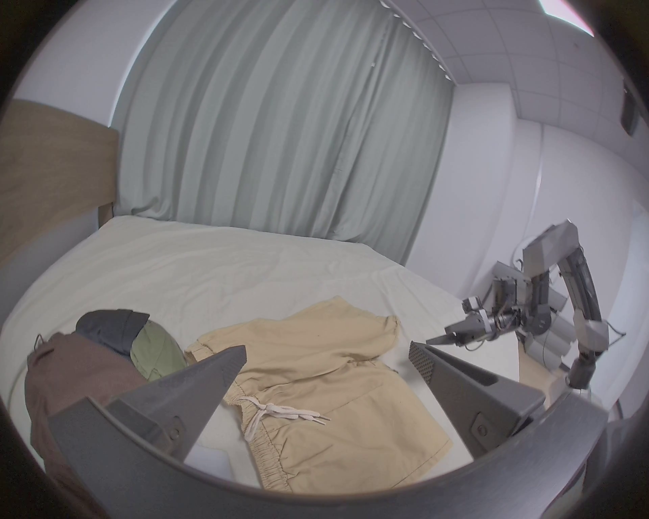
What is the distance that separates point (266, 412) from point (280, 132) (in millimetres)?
1277

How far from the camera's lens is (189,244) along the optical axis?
0.622 meters

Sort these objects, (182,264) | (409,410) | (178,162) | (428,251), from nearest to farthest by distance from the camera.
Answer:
(409,410)
(182,264)
(178,162)
(428,251)

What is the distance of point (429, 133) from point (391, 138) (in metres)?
0.650

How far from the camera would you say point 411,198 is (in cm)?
176.7

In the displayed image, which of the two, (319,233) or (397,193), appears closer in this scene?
(319,233)

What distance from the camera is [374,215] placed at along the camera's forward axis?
163.5cm

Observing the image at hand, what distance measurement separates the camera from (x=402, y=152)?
1.449 m

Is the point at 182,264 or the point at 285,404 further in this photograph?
the point at 182,264

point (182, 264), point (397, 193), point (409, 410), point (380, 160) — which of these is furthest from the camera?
point (397, 193)

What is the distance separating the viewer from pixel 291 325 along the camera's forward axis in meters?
0.364

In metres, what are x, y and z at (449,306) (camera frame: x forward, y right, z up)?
(0.785, 0.658, -0.243)

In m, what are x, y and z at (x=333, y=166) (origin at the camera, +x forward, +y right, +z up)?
(1.224, 0.065, 0.705)

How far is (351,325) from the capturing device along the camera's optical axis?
0.456 m

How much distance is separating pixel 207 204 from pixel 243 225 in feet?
0.899

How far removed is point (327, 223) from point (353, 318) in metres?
1.026

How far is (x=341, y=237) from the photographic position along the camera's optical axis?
152.4 centimetres

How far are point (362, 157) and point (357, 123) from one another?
0.279 metres

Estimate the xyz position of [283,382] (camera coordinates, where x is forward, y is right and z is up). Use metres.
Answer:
(0.232, -0.064, -0.188)

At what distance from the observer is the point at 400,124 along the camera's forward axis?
128.8cm

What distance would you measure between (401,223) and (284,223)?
1314 millimetres

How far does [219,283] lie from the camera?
0.464 meters

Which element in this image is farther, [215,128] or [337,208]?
[337,208]
